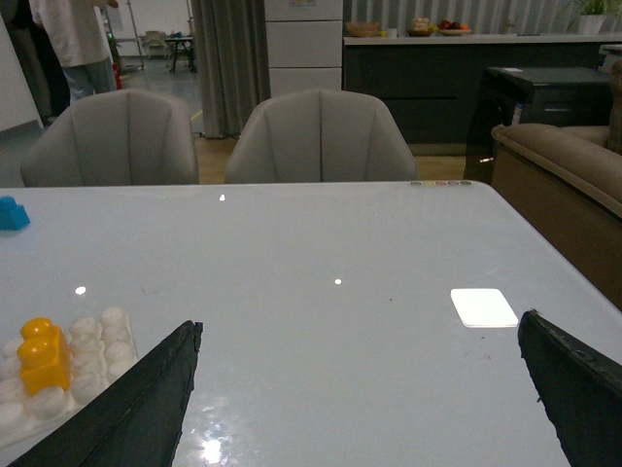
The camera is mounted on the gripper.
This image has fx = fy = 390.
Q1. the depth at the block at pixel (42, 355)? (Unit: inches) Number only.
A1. 14.1

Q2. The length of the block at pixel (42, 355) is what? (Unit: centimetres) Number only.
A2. 6.9

